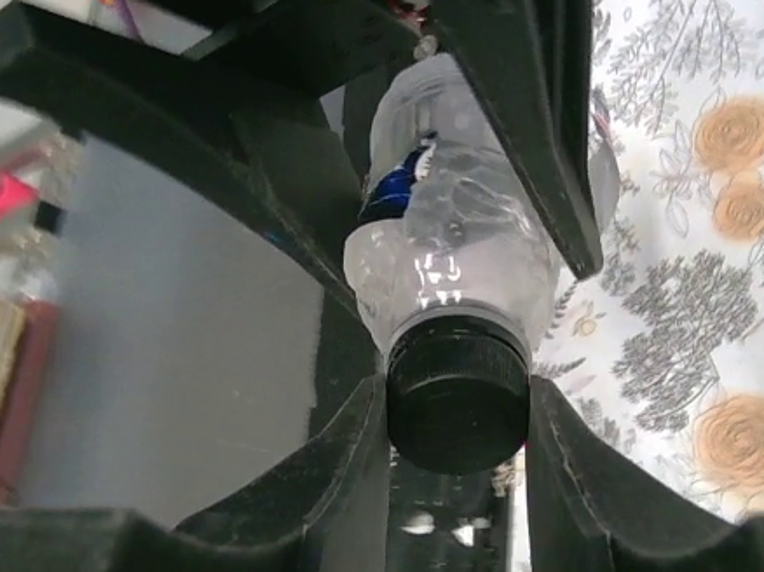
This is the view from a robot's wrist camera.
Determine whether the bottle is narrower than 3 cm.
no

Jaw opening for the black cap? Measure in cm.
2.7 cm

What's the depth to the bottle? Measure in cm.
15.2 cm

